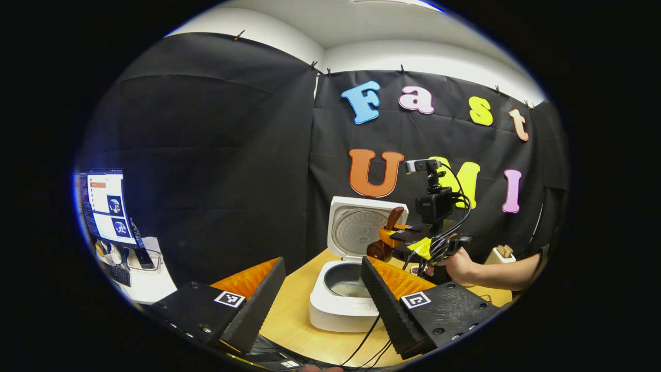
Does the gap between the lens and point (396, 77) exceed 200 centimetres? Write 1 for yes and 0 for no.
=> 0
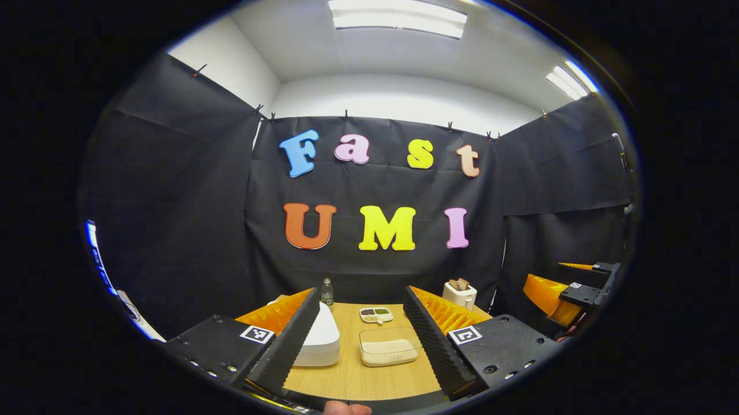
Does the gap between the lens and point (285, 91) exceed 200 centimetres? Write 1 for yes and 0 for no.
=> 0
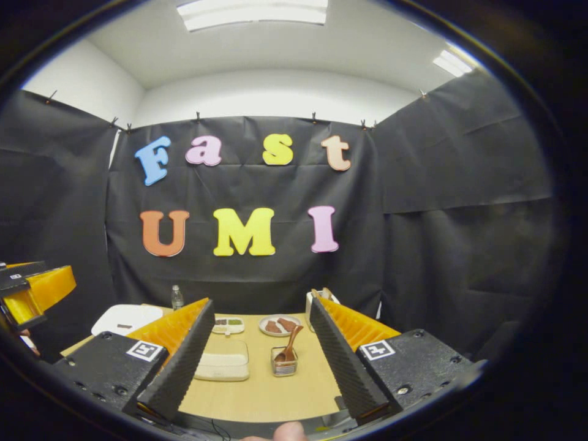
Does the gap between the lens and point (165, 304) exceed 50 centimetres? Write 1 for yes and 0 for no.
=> 1
